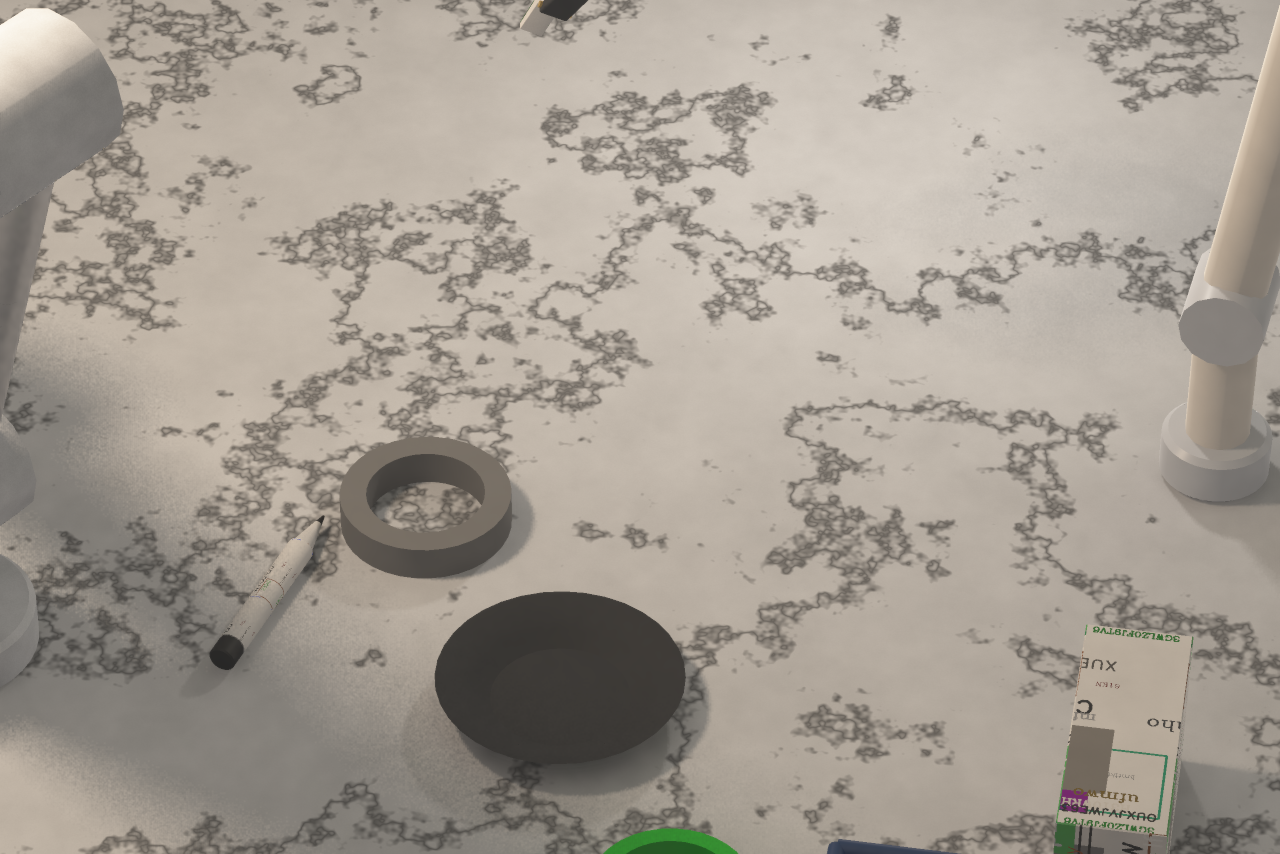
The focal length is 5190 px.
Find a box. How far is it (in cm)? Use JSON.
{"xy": [1124, 743], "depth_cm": 302.8}
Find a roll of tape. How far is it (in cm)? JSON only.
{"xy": [426, 546], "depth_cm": 327.6}
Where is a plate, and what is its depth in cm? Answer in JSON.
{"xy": [560, 677], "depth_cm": 321.4}
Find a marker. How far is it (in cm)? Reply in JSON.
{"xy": [265, 598], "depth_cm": 325.0}
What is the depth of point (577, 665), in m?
3.222
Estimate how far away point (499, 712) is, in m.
3.190
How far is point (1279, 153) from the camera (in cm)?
316.9
